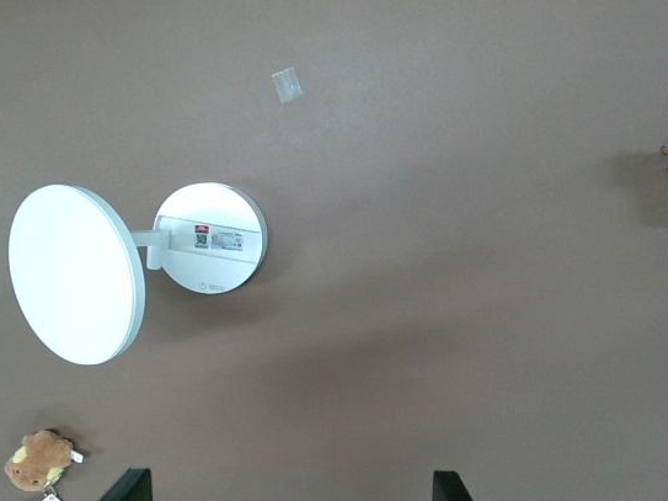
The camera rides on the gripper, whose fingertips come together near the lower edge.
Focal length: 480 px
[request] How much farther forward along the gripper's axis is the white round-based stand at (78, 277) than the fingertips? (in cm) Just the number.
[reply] 14.2
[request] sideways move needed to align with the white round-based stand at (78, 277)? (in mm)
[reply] left 146
